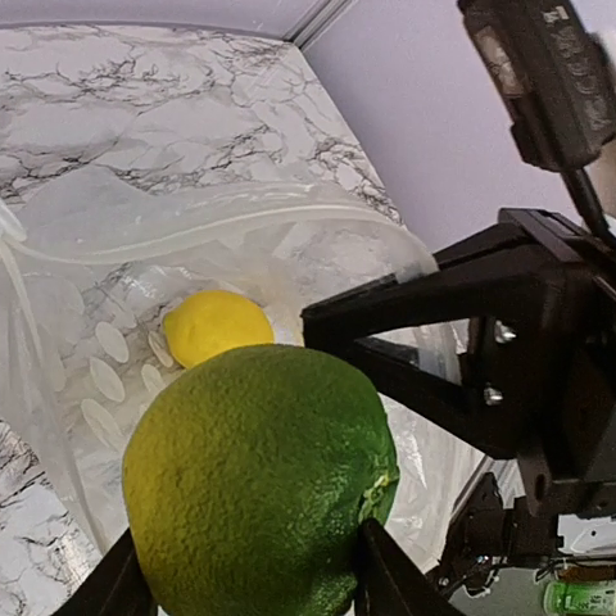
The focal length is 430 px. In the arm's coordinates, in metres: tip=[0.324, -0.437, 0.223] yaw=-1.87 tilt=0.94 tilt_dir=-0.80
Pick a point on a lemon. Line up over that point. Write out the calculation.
Lemon: at (212, 324)
Going straight down, the gripper lands at: (83, 490)
Error right in the picture ~ 0.072 m
Error up in the picture ~ 0.116 m
Picture right, in the arm's axes = (cos(yaw), sin(yaw)) = (cos(-1.87), sin(-1.87)) = (-0.295, -0.956)
Picture up, in the arm's axes = (-sin(yaw), cos(yaw)) = (0.956, -0.295)
Move = error right * picture right + error up * picture up = 0.072 * (-0.295, -0.956) + 0.116 * (0.956, -0.295) = (0.090, -0.103) m
Target = tip + move = (0.324, -0.437) + (0.090, -0.103) = (0.414, -0.540) m
Length of the move = sqrt(0.090**2 + (-0.103)**2) = 0.137 m
Lined up to begin with (within 0.02 m)? 0.137 >= 0.02, so no
